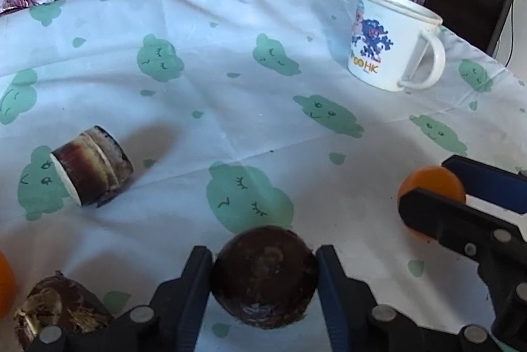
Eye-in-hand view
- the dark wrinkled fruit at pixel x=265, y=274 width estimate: 3.8cm.
